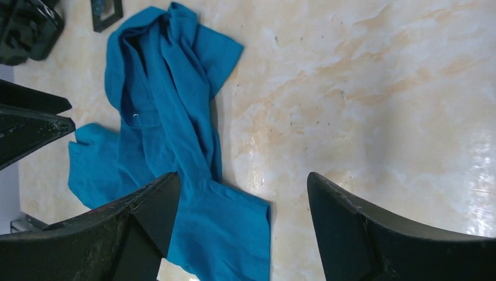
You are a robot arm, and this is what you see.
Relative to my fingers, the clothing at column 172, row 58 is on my left.
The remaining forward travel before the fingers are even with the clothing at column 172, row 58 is 16.2 cm.
